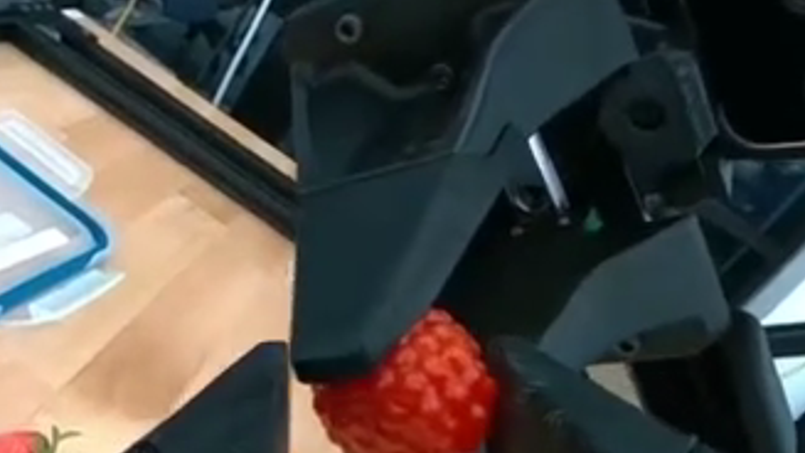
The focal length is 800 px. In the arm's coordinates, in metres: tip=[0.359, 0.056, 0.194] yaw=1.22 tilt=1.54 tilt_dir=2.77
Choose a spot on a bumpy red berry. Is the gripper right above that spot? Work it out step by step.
Bumpy red berry: pixel (404, 395)
Spot straight below the gripper: (368, 377)
Gap right in the picture ≈ 0.000 m
Gap up in the picture ≈ -0.013 m
Picture right, in the arm's axes = (cos(yaw), sin(yaw)) = (cos(1.22), sin(1.22)) = (0.344, 0.939)
Picture up, in the arm's axes = (-sin(yaw), cos(yaw)) = (-0.939, 0.344)
Move = gap right · picture right + gap up · picture up = 0.000 · (0.344, 0.939) + (-0.013) · (-0.939, 0.344) = (0.012, -0.004) m
Goal = tip + move = (0.359, 0.056) + (0.012, -0.004) = (0.371, 0.052) m
Distance to move = √(0.012² + (-0.004)²) = 0.013 m
Lined up (within 0.02 m)? 0.013 < 0.02, so yes
